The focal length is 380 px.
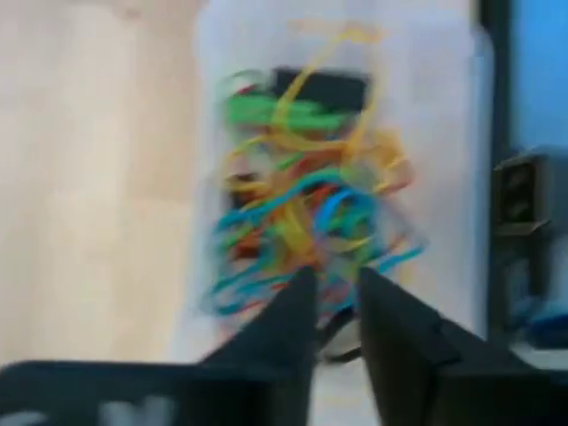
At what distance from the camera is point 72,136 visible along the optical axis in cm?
24.6

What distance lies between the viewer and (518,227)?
0.224 m

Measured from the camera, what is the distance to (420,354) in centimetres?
6.1

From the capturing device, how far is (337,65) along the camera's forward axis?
10.28 inches

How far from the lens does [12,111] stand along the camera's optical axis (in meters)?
0.245

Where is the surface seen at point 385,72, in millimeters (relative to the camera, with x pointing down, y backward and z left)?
(-96, -262, -70)

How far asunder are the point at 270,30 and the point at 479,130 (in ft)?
0.523

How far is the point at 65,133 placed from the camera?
24.6cm

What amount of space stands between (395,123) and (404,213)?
0.201 ft

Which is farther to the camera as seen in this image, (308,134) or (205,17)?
(205,17)

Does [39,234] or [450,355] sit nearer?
[450,355]

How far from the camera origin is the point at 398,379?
0.071 m

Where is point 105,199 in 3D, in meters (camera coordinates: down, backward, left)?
(-0.009, -0.243, 0.113)

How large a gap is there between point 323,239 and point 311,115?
72 mm

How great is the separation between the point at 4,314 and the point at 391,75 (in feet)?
0.956

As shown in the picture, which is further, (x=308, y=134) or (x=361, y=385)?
(x=361, y=385)

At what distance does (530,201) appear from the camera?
212mm
